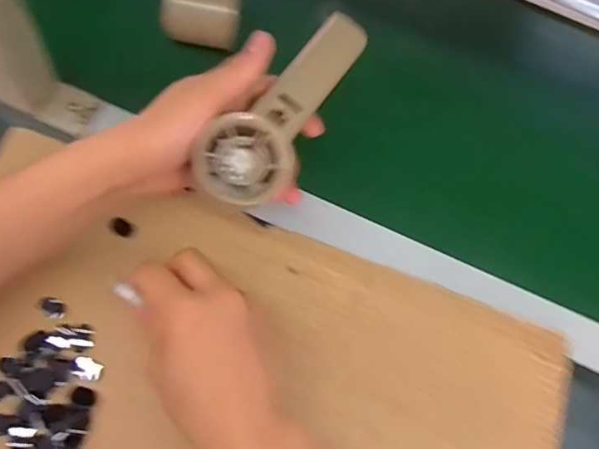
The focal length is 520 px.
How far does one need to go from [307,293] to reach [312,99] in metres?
0.148

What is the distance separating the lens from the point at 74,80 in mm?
518

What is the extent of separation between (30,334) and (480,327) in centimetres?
32.9

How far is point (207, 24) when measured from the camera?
1.439 ft

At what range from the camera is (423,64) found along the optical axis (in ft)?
1.875

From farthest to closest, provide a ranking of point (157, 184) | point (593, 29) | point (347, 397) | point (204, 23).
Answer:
point (593, 29), point (204, 23), point (347, 397), point (157, 184)

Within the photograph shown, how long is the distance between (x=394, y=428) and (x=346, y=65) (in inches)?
10.23

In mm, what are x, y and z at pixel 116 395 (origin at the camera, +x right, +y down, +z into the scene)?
(-129, 119, 364)

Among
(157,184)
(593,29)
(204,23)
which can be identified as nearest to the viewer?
(157,184)

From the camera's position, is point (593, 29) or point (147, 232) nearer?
point (147, 232)

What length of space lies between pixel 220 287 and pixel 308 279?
103mm

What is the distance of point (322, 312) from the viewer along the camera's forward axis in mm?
399

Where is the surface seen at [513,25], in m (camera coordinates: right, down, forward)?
(0.301, -0.283, 0.732)

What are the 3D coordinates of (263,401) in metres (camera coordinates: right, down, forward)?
(-0.022, 0.103, 0.312)

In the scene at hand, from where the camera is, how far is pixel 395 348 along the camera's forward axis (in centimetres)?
39.3

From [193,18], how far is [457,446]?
1.286 feet

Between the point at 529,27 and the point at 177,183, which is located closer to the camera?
the point at 177,183

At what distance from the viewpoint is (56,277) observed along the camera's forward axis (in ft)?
1.229

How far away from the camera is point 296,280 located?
40.4 cm

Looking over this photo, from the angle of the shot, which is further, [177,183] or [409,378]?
[409,378]

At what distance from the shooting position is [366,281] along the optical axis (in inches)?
16.02

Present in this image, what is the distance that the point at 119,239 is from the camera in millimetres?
394
